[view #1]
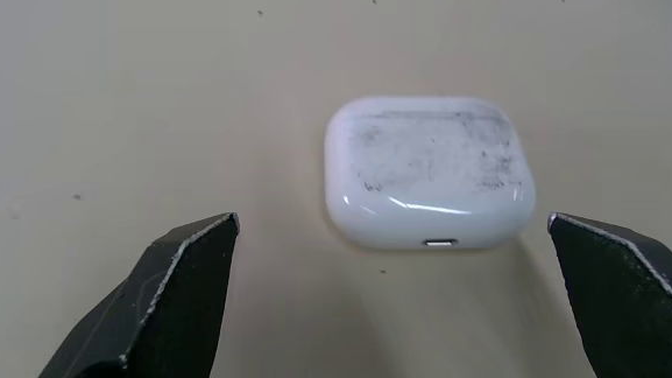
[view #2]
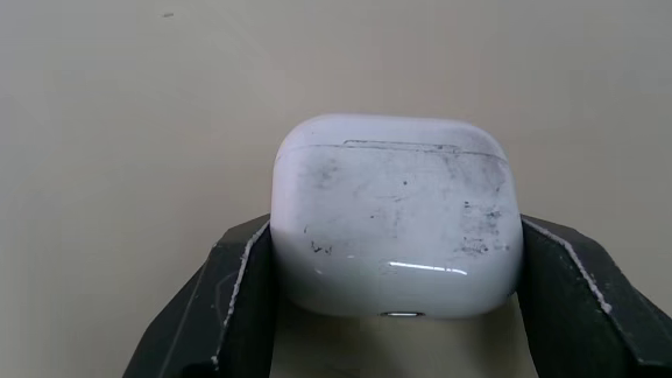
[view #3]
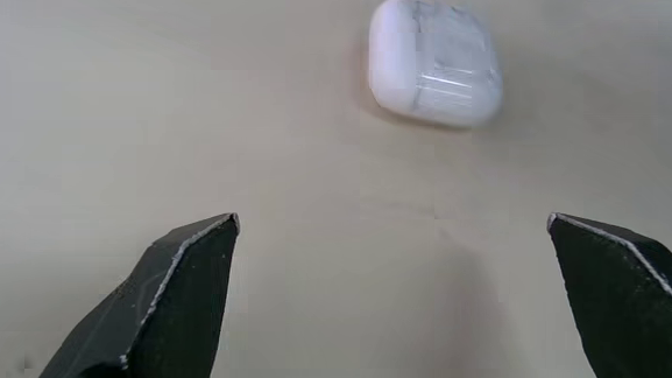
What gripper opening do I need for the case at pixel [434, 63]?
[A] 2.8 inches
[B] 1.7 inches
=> B
